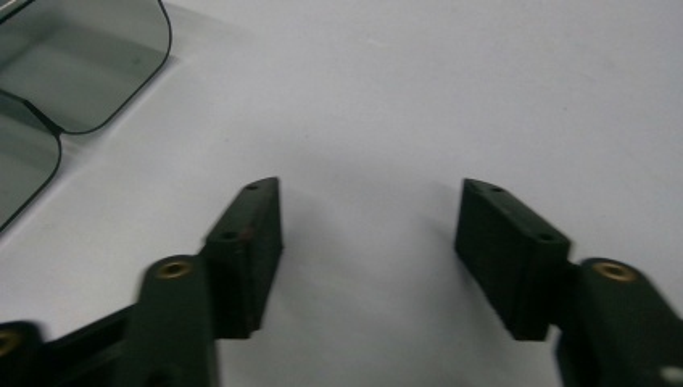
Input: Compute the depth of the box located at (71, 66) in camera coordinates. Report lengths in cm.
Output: about 14.3 cm
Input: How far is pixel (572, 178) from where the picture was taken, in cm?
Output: about 11.9 cm
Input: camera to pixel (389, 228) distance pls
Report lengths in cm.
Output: about 11.0 cm
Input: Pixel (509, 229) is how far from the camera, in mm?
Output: about 71 mm
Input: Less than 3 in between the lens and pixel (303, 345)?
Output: no
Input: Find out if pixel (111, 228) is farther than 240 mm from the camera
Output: no
